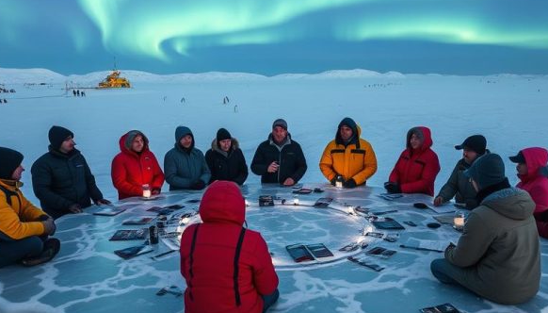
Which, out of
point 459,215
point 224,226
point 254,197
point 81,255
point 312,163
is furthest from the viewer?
point 312,163

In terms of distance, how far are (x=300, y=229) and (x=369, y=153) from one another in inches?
104

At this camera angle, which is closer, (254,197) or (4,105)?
(254,197)

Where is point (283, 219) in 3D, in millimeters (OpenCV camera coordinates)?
(145, 872, 5268)

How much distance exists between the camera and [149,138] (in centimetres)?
1663

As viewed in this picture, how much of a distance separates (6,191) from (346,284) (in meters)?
3.56

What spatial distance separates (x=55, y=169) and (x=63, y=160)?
6.7 inches

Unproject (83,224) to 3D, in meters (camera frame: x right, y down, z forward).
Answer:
(-2.49, 0.91, 5.15)

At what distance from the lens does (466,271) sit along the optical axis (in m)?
3.23

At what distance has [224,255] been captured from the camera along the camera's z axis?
8.64 ft

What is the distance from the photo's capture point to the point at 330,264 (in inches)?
152

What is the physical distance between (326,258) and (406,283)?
837 mm

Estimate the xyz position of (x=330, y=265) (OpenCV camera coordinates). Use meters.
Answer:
(0.57, 1.11, 3.84)

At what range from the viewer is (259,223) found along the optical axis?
16.7ft

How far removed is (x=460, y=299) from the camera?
10.4 feet

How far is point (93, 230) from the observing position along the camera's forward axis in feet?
16.2

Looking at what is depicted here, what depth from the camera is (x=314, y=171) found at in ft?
37.0

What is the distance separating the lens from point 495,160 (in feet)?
12.1

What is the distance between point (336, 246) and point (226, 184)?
6.63ft

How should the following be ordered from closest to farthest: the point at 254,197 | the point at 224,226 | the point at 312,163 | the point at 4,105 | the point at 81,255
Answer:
the point at 224,226
the point at 81,255
the point at 254,197
the point at 312,163
the point at 4,105

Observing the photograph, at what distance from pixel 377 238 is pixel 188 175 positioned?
391cm

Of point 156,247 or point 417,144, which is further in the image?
point 417,144

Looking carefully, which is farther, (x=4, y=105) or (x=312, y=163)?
(x=4, y=105)
